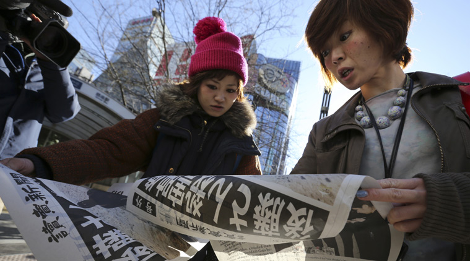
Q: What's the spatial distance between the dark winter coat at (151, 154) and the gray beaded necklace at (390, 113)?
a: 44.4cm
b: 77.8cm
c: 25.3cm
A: b: 77.8cm
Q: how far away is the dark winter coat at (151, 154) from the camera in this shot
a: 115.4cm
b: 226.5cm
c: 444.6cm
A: a: 115.4cm
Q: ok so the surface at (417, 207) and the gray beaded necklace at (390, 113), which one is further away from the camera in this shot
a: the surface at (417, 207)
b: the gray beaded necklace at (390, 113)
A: b: the gray beaded necklace at (390, 113)
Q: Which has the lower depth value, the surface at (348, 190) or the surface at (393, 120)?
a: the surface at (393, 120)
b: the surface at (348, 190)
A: b: the surface at (348, 190)
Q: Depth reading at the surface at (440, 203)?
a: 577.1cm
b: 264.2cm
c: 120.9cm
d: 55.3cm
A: d: 55.3cm
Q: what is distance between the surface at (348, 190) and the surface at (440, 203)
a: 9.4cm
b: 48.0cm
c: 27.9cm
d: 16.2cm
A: d: 16.2cm
